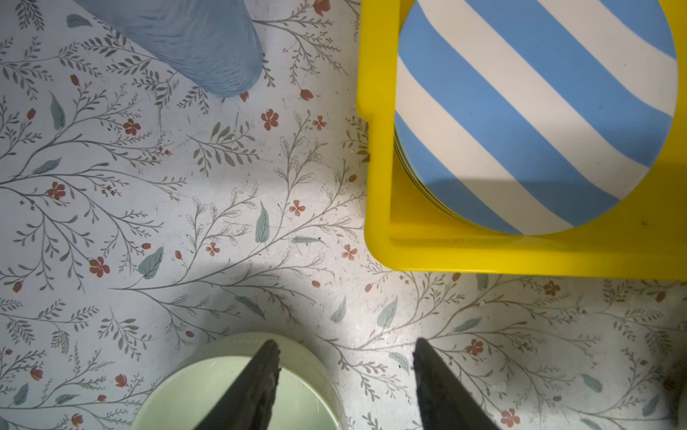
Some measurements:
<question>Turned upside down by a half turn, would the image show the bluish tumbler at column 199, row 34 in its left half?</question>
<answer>no</answer>
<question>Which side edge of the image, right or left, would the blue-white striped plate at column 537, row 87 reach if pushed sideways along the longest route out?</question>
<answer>left</answer>
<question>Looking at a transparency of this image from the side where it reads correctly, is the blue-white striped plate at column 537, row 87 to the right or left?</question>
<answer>right</answer>
